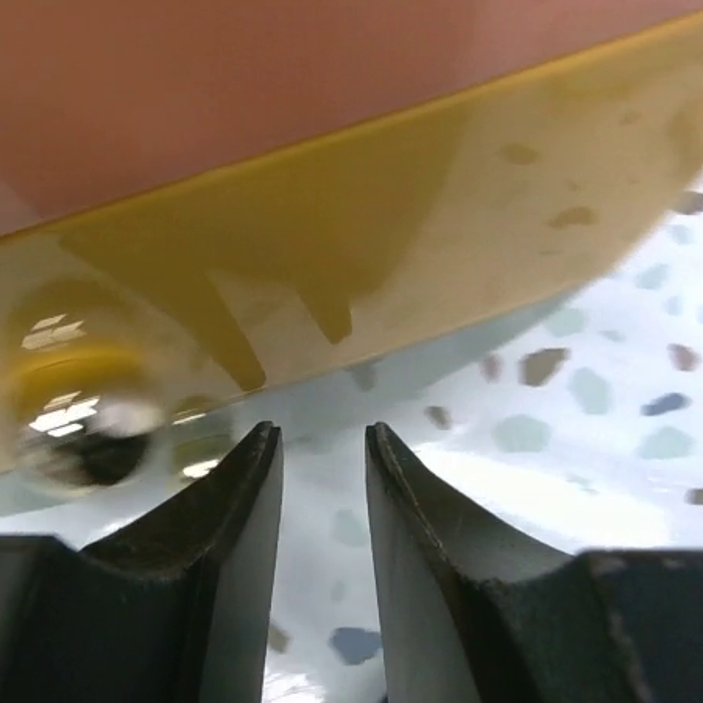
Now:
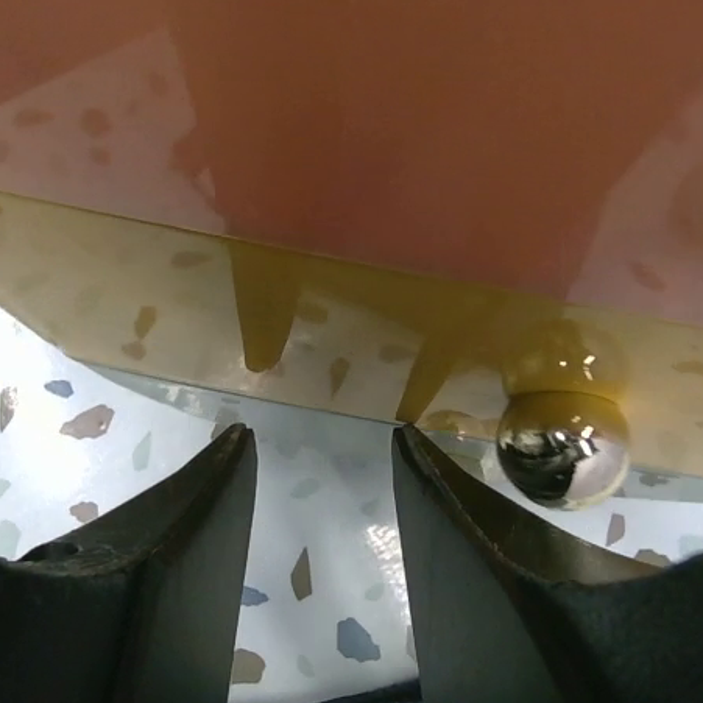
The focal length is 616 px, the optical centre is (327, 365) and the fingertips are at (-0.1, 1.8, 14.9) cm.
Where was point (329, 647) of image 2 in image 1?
[330, 663]
